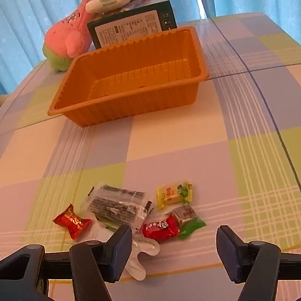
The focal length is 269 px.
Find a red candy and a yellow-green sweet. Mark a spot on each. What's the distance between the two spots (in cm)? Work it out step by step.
Red candy: pixel (72, 222), depth ≈ 30.3 cm
Yellow-green sweet: pixel (175, 196), depth ≈ 30.1 cm
Difference across the image ≈ 12.8 cm
Depth difference = 30.3 − 30.1 = 0.2 cm
Total distance = √(difference across the image² + depth difference²) = √(12.8² + 0.2²) = 12.8 cm
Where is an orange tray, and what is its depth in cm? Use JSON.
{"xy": [132, 102], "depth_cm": 41.6}
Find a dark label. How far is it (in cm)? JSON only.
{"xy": [117, 203], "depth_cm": 30.1}
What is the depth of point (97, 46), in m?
0.584
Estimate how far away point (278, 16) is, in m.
0.755
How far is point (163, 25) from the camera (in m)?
0.559
